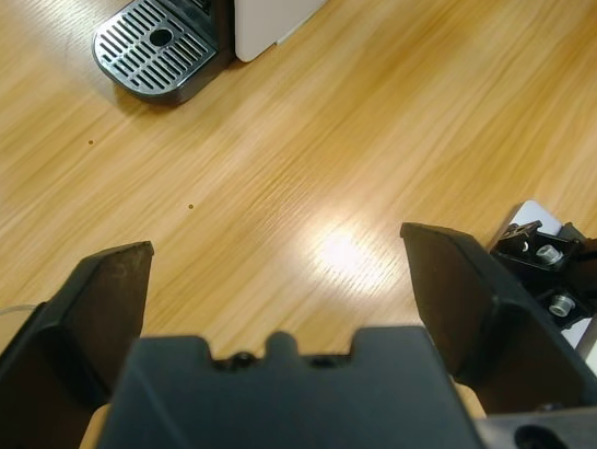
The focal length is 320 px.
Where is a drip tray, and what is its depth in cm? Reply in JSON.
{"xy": [150, 53], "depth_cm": 26.3}
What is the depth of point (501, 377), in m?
0.08
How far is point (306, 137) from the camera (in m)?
0.29
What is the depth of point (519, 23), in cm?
34.6
